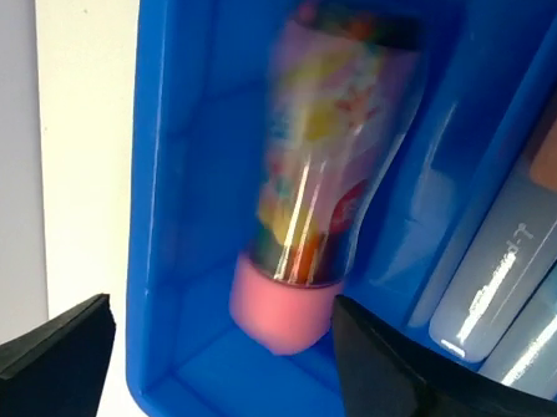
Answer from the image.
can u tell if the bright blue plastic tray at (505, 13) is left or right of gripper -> In this image, the bright blue plastic tray at (505, 13) sits on the gripper's right.
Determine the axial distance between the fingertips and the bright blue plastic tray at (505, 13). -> The forward offset of the bright blue plastic tray at (505, 13) from the gripper's fingertips along the approach axis is 62 mm.
